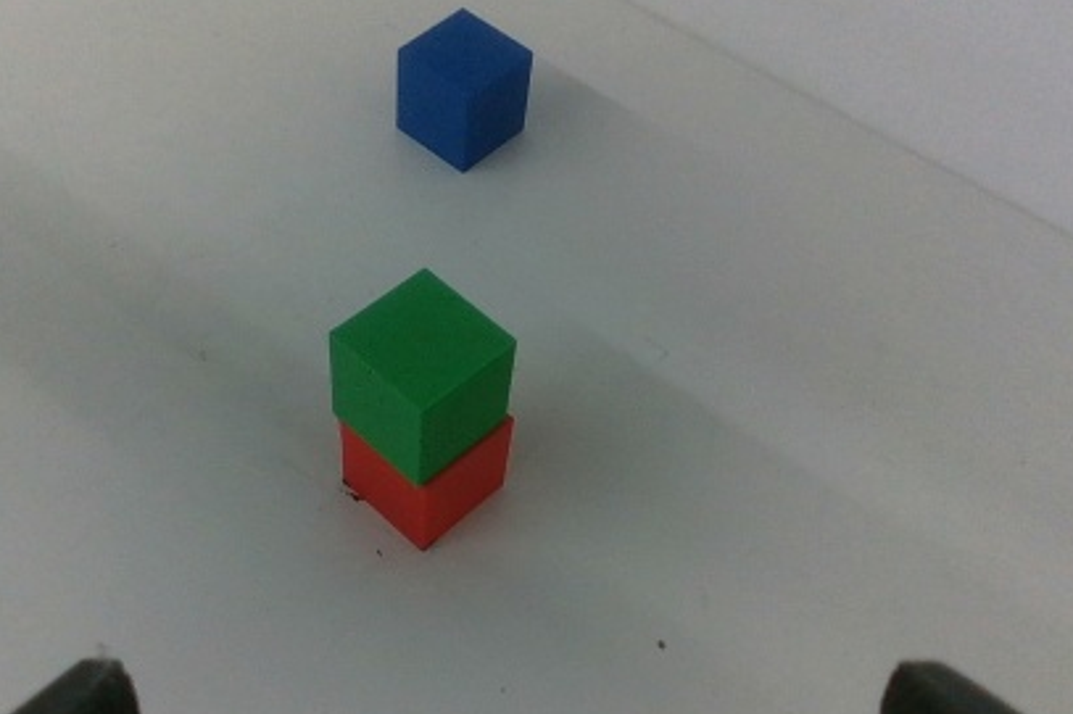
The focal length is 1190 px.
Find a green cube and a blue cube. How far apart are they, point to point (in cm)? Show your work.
Green cube: pixel (420, 367), depth ≈ 42.7 cm
Blue cube: pixel (465, 85), depth ≈ 57.8 cm
Difference across the image ≈ 14.6 cm
Depth difference = 57.8 − 42.7 = 15.1 cm
Total distance = √(difference across the image² + depth difference²) = √(14.6² + 15.1²) = 21.0 cm
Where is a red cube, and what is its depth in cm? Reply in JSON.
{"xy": [436, 507], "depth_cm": 48.2}
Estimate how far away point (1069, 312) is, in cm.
59.5
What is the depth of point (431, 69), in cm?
58.4
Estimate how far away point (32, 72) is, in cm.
64.2
